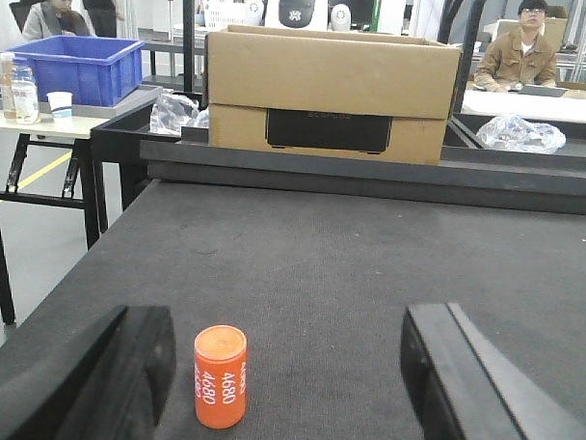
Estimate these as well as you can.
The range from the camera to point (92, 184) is 1.277 m.
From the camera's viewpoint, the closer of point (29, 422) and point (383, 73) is point (29, 422).
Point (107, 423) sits 0.077 m from the camera.
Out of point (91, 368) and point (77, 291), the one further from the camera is point (77, 291).
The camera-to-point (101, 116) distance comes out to 1.339 m.
